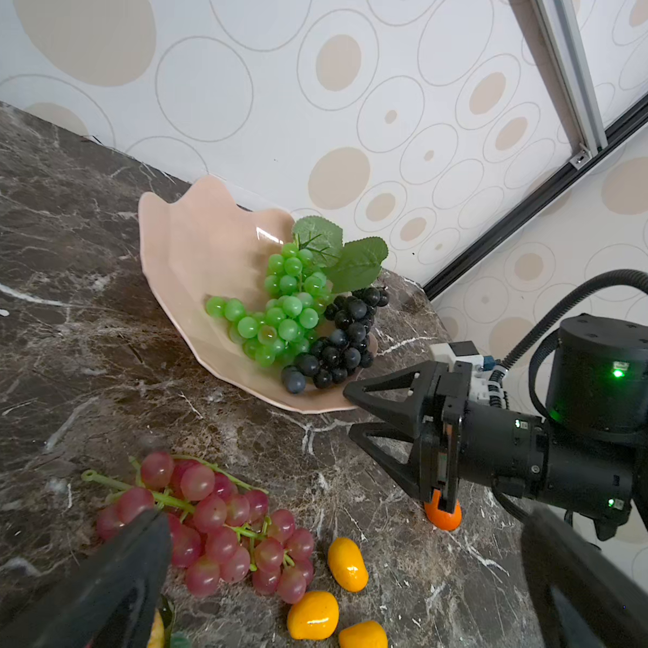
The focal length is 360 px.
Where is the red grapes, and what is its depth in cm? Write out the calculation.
Position in the image: (216, 522)
Endpoints: (87, 471), (308, 584)
Size in the image = sqrt((308 - 87)^2 + (584 - 471)^2) = 248 px
True size: about 15.3 cm
Depth = focal length * true size / size in the image = 360 * 15.3 / 248 = 22.2 cm
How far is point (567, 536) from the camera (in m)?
0.08
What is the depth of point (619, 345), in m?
0.21
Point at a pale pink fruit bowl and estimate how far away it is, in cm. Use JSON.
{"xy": [195, 253], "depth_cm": 35.0}
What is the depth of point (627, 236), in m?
0.69
